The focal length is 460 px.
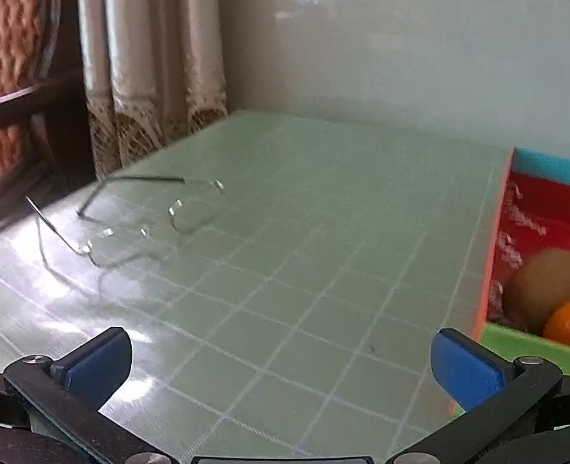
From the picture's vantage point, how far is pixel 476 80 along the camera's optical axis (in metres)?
0.499

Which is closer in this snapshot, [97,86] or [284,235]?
[284,235]

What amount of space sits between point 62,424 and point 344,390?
16.0 centimetres

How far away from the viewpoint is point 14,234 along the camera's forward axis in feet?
1.092

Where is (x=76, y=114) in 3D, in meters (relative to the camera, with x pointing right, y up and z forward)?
(-0.332, 0.185, 0.660)

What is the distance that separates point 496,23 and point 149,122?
0.474 metres

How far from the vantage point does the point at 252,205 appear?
0.375 m

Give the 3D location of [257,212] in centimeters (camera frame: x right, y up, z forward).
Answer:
(-2.2, 1.5, 36.3)

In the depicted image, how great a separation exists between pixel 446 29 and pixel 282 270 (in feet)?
1.262

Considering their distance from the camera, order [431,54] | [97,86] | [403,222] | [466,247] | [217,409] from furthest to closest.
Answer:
[97,86]
[431,54]
[403,222]
[466,247]
[217,409]

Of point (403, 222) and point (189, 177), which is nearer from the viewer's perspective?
point (403, 222)

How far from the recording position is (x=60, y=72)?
651 millimetres

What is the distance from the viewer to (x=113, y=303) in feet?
0.864

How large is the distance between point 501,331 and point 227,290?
0.167 meters

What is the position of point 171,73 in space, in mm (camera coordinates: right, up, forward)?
(-165, 228, 623)

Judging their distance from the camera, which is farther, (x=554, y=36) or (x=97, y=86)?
(x=97, y=86)

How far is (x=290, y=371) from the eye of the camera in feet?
0.721

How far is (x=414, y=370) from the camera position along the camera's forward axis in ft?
0.716

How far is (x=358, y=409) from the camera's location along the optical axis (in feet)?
0.652

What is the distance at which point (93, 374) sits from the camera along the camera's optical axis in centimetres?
10.7

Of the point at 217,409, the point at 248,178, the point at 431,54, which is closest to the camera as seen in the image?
the point at 217,409

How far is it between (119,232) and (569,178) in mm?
360

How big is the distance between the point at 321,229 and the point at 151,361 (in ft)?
0.537
